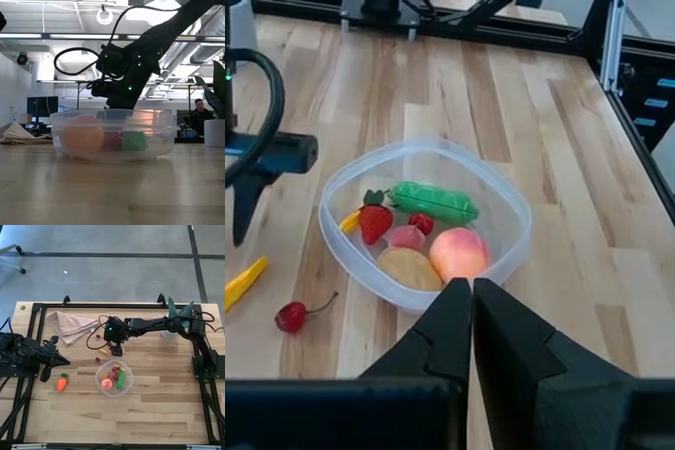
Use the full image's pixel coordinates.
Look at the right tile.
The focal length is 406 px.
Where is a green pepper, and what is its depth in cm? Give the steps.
Pixel: (431, 199)
Edges: (386, 193), (477, 213)
Apparent span = sqrt((477 - 386)^2 + (213 - 193)^2) = 93 px
Actual span: about 9.1 cm
Distance = focal length * actual span / apparent span = 406 * 9.1 / 93 = 39.7 cm
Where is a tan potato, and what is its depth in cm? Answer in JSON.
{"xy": [404, 265], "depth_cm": 32.9}
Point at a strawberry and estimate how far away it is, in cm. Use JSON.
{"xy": [375, 224], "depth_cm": 36.4}
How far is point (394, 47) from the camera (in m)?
0.62
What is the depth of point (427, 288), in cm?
32.5
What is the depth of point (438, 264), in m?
0.34
